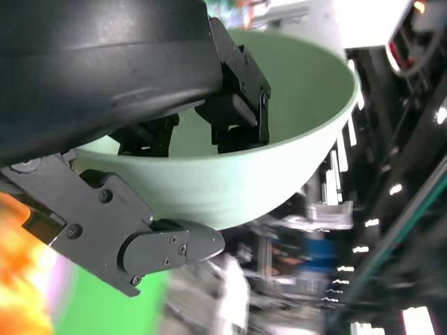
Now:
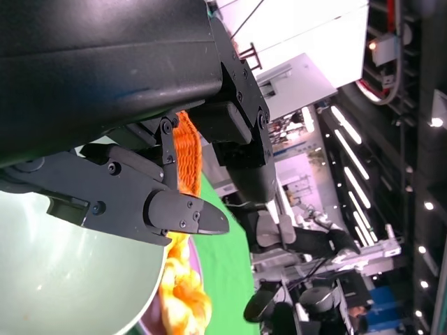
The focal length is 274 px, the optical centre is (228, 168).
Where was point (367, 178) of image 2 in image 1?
[354, 144]
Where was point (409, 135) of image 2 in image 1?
[410, 117]
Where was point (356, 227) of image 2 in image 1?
[324, 185]
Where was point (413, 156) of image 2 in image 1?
[404, 139]
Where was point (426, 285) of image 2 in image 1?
[364, 251]
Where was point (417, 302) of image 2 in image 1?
[350, 262]
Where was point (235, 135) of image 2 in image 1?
moved
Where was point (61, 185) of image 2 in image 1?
on the gripper
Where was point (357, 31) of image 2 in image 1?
out of view
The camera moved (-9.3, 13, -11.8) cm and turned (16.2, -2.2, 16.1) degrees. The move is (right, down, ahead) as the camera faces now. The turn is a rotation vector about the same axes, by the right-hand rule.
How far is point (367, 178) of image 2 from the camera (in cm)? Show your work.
In image 1: (354, 144)
Lens distortion: small
Corrected for the turn = (354, 144) rotated by (-16.2, 2.2, -16.1) degrees = (366, 185)
Parallax in y = 185 - 178 = 7 px, too small to triangulate
Estimated depth ≈ 522.6 cm
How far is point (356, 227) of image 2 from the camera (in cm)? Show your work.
In image 1: (324, 185)
Lens distortion: small
Corrected for the turn = (324, 185) rotated by (-16.2, 2.2, -16.1) degrees = (353, 235)
Parallax in y = 235 - 227 = 8 px, too small to triangulate
Estimated depth ≈ 536.5 cm
